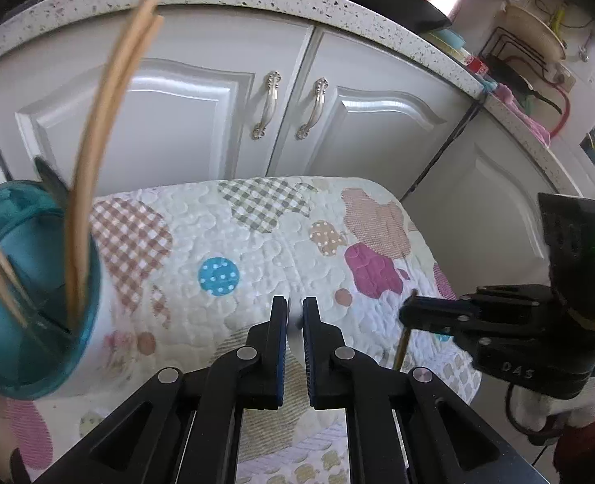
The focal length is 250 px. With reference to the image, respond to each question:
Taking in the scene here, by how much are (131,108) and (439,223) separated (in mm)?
698

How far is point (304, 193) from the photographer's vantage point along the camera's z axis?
0.336 meters

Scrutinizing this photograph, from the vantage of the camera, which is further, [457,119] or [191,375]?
[457,119]

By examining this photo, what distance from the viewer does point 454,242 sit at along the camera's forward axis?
1.851ft

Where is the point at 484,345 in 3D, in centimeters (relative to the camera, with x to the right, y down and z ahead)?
(10.3, 5.6, 10.1)

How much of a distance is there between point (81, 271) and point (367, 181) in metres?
0.409

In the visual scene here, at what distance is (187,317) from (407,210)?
2.165 feet

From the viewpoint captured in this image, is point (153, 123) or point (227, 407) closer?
point (227, 407)

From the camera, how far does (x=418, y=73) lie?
31.6 cm

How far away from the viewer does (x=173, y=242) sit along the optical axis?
0.240 metres

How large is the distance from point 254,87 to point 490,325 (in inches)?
13.40

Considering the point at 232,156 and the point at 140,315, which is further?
the point at 232,156

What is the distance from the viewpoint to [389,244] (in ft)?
1.102

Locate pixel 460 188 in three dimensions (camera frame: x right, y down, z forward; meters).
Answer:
(0.400, -0.132, 0.518)

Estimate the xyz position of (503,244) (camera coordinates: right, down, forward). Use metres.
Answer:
(0.470, 0.003, 0.437)

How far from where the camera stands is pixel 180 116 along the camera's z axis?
267mm

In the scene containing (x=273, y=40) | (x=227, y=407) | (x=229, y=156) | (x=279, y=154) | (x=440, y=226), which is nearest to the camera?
(x=227, y=407)

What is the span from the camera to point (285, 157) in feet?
1.332

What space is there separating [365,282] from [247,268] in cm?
13.7

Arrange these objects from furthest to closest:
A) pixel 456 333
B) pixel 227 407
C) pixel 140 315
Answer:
pixel 140 315, pixel 456 333, pixel 227 407

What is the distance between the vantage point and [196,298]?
21.7 centimetres

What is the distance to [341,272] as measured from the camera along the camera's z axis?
28.5 centimetres

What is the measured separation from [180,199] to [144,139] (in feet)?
0.348
